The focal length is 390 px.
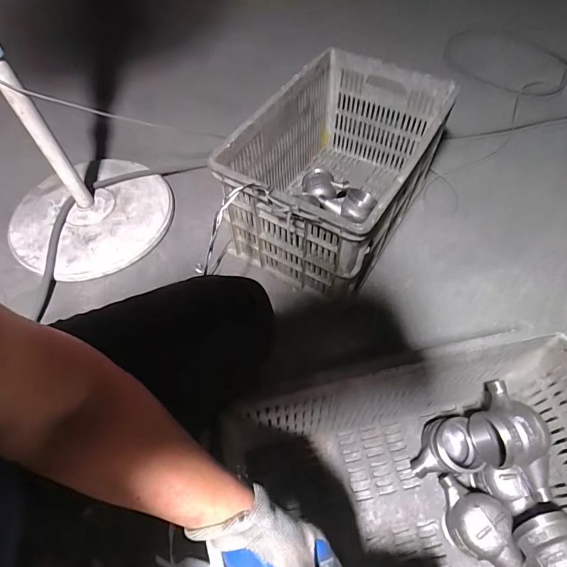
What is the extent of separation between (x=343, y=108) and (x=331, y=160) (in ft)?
0.421

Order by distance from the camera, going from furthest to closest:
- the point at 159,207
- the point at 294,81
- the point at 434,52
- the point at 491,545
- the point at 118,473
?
the point at 434,52, the point at 159,207, the point at 294,81, the point at 491,545, the point at 118,473

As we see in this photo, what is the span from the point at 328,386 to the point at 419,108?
25.95 inches

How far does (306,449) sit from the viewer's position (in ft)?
2.161

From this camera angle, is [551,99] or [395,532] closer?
[395,532]

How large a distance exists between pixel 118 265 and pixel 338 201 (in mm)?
497

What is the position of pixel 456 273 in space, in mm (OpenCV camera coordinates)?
(379, -23, 844)

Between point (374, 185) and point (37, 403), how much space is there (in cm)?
88.5

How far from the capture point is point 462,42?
4.507 ft

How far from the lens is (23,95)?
66.8 cm

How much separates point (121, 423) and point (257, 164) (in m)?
0.641

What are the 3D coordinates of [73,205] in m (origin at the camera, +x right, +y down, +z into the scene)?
(-0.486, -0.180, 0.894)

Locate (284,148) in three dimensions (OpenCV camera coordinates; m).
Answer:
(0.002, -0.304, 0.869)

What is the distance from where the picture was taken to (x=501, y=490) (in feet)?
1.827

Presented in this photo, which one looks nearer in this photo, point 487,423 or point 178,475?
point 178,475

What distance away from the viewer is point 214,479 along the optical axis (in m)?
0.323

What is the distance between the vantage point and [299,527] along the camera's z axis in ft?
1.141

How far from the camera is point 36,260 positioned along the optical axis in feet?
2.800

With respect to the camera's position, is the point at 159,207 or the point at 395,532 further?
the point at 159,207

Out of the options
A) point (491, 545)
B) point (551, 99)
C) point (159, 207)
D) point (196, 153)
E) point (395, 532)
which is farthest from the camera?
point (551, 99)

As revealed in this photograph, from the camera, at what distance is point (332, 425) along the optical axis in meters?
0.629

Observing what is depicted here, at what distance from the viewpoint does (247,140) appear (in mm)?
739

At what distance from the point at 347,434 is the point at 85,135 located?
107.4 cm
